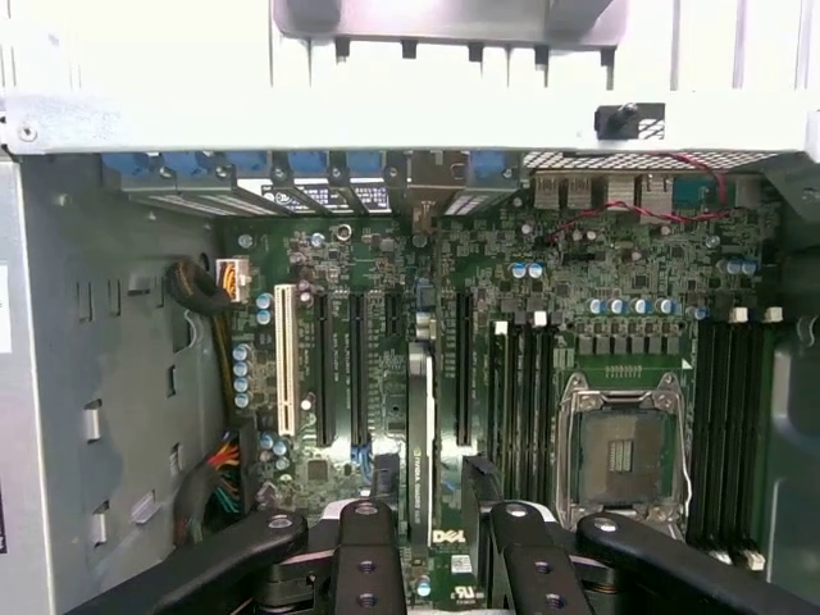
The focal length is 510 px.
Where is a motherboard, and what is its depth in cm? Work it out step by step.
Location: (525, 332)
Edges: (233, 406), (742, 380)
Size in pixels = √((742 − 233)² + (406 − 380)²) = 510 px
Actual size ≈ 29.9 cm
Distance from the camera = focal length × actual size / size in pixels = 510 × 29.9 / 510 = 29.9 cm
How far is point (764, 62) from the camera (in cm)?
30.2
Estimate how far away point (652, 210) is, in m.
0.259
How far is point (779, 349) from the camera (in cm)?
29.5
